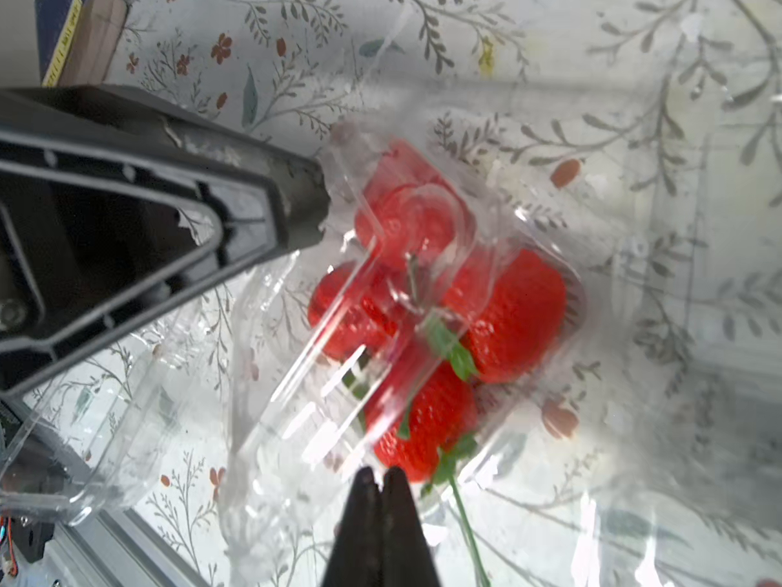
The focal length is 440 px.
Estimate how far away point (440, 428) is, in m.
0.139
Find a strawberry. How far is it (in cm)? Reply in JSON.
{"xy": [510, 336], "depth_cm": 12.7}
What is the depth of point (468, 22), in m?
0.176
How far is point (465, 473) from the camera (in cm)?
16.7
